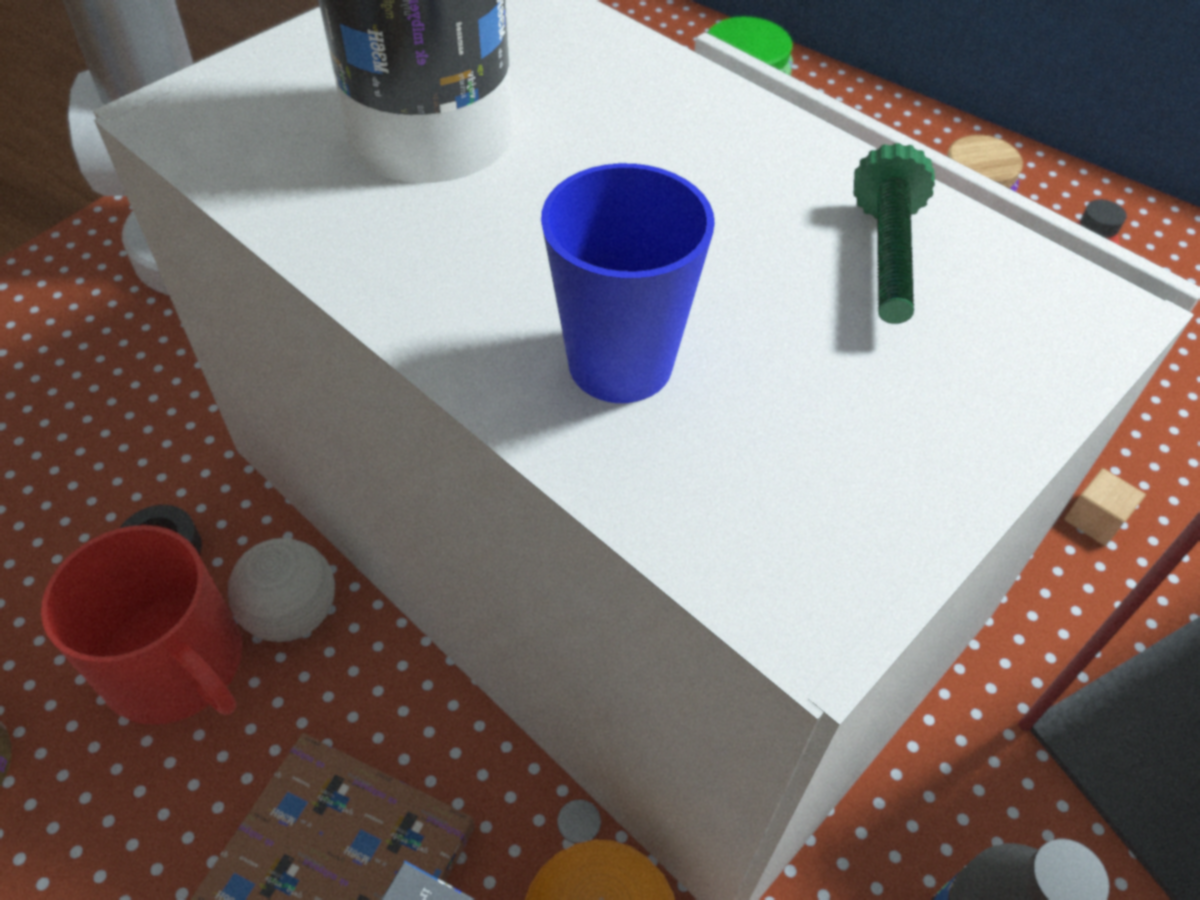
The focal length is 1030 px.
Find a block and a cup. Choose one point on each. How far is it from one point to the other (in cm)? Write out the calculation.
Block: pixel (1104, 507), depth: about 72.4 cm
Cup: pixel (617, 307), depth: about 38.1 cm
Difference in the image plane: about 36.1 cm
Depth difference = 72.4 - 38.1 = 34.3 cm
Straight-line distance = sqrt(difference in the image plane^2 + depth difference^2) = sqrt(36.1^2 + 34.3^2) = 49.8 cm
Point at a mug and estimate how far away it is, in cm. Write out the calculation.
Pixel: (134, 611)
Edge pixels: (92, 539), (190, 715)
Size in the image = sqrt((190 - 92)^2 + (715 - 539)^2) = 201 px
Actual size: about 12.6 cm
Distance = focal length * actual size / size in the image = 1030 * 12.6 / 201 = 64.6 cm
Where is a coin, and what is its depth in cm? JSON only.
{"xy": [579, 821], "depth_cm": 61.7}
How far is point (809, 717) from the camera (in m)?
0.356
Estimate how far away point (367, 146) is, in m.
0.516
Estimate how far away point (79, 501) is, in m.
0.753
